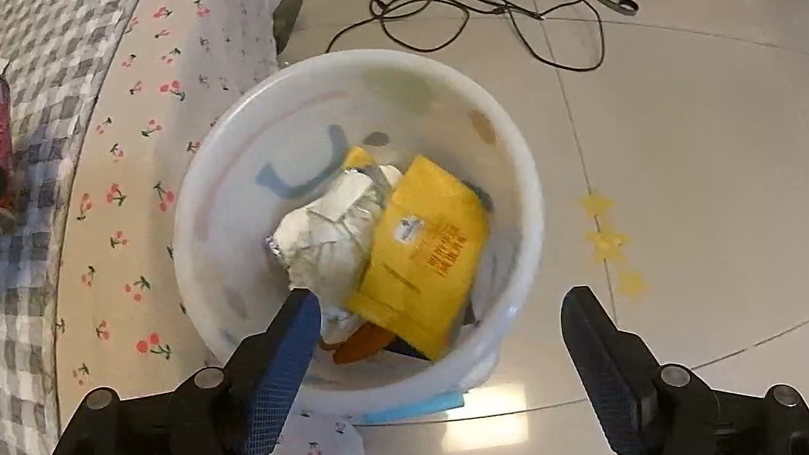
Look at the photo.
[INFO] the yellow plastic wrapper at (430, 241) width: 0.06 m
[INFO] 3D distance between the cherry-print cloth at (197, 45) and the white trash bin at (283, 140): 0.09 m
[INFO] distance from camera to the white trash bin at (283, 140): 0.25 m
